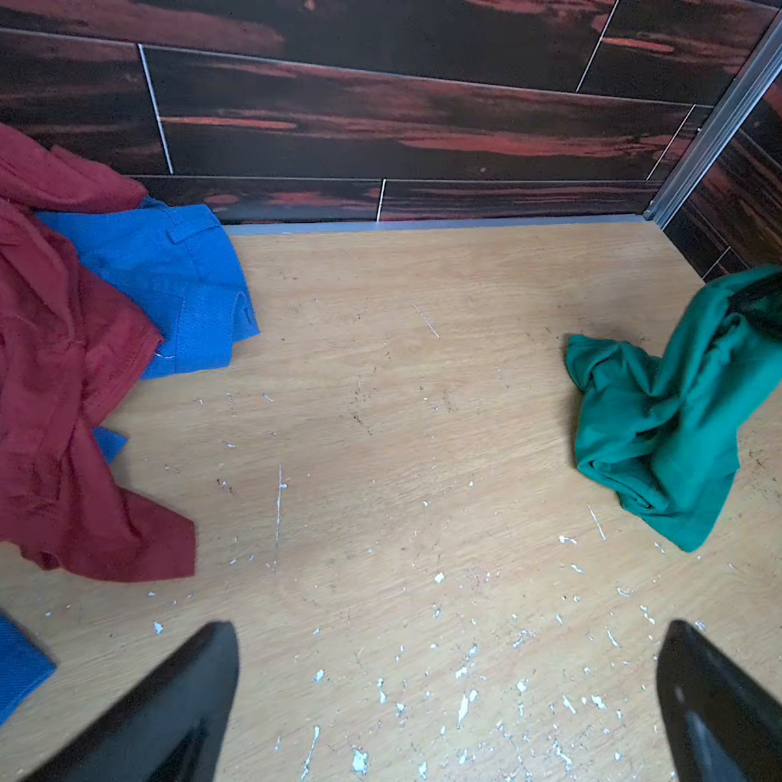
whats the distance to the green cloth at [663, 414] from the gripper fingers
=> About 0.360 metres.
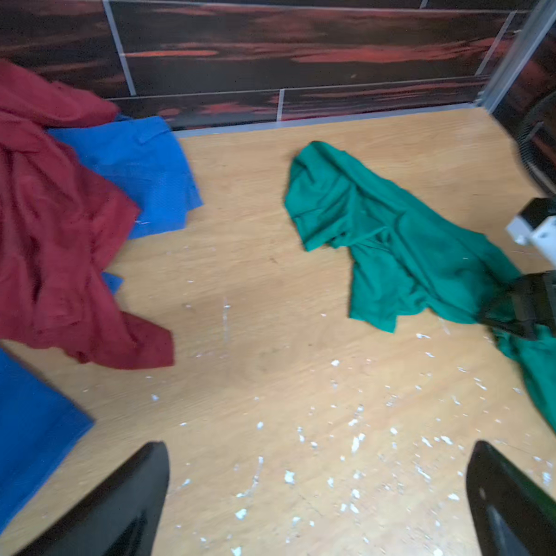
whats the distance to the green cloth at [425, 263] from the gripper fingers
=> About 0.384 metres.
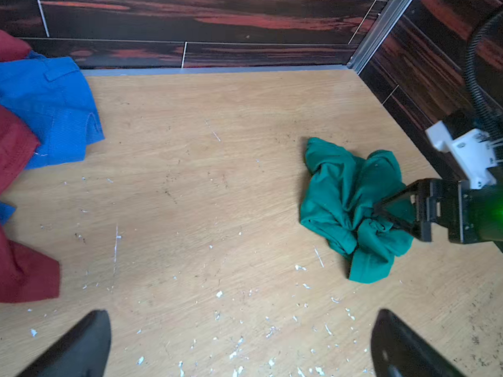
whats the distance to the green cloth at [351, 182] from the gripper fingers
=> About 0.415 metres.
